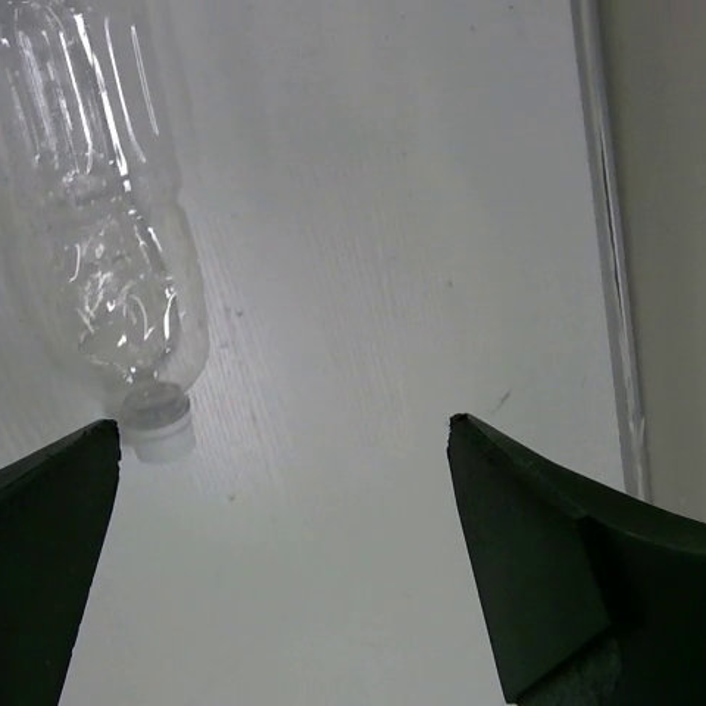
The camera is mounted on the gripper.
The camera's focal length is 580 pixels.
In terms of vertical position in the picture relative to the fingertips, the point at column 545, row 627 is further down.
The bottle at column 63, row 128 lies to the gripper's left.
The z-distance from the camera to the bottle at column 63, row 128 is 257mm.
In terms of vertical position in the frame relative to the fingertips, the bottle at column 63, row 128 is further up.
